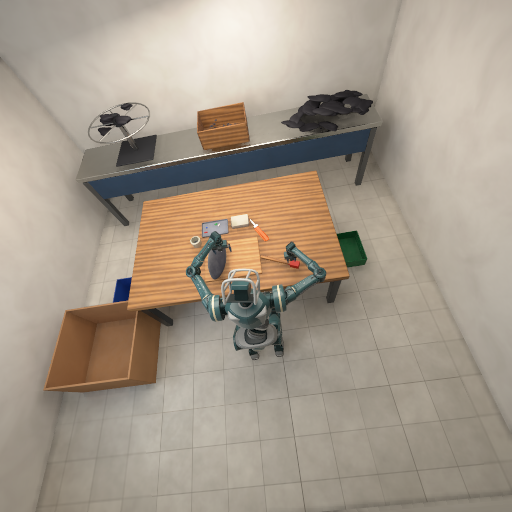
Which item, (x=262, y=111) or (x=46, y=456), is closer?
(x=46, y=456)

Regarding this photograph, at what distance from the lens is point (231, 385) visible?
8.173 ft

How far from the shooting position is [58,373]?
2.395m

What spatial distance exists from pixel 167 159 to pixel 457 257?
302.4cm

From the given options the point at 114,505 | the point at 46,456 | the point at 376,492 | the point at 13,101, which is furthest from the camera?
the point at 13,101

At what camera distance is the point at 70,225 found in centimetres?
312.8

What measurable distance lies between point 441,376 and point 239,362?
1.818 meters

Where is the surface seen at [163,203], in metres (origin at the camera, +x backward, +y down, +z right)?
(-2.800, -0.564, -0.994)

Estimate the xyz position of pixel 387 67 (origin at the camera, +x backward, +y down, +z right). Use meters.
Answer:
(-2.964, -2.145, 1.496)

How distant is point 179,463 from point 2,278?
2.216 meters

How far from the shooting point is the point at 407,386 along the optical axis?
2.289 meters

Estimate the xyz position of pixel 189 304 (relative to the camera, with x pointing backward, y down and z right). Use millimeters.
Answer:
(-2965, 552, -757)

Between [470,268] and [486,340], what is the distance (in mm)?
598

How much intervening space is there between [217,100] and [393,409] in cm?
369.9

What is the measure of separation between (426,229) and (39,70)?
14.268ft

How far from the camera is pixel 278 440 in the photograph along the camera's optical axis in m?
2.229

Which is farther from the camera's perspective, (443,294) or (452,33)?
(443,294)

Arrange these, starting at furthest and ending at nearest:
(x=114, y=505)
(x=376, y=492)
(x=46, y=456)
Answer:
1. (x=46, y=456)
2. (x=114, y=505)
3. (x=376, y=492)

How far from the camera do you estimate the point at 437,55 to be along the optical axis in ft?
7.138

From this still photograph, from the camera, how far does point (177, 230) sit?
2589 mm

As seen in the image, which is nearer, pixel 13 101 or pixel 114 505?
pixel 114 505

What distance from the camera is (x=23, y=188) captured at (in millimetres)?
2593

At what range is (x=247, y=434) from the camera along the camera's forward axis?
2281 millimetres
